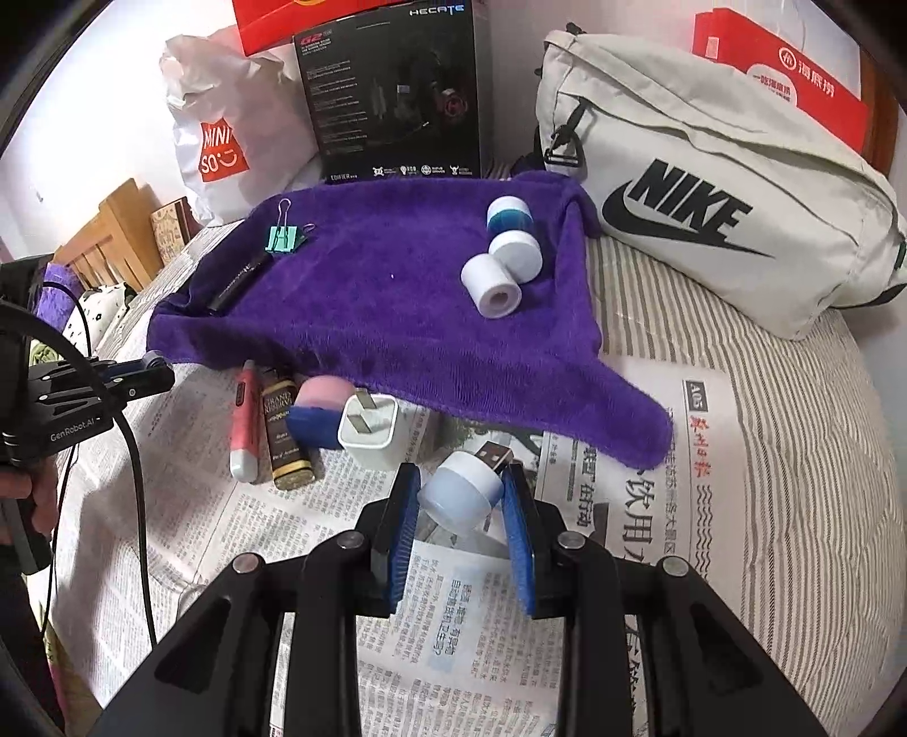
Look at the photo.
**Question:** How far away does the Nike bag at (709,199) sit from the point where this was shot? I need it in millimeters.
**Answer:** 175 millimeters

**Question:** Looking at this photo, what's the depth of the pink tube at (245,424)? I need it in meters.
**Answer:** 0.17 meters

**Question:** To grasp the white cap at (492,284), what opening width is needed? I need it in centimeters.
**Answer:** 3 centimeters

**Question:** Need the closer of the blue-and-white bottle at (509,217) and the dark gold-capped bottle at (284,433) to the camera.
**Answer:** the dark gold-capped bottle

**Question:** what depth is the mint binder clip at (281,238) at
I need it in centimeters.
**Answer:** 29 centimeters

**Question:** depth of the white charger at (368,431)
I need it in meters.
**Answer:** 0.15 meters

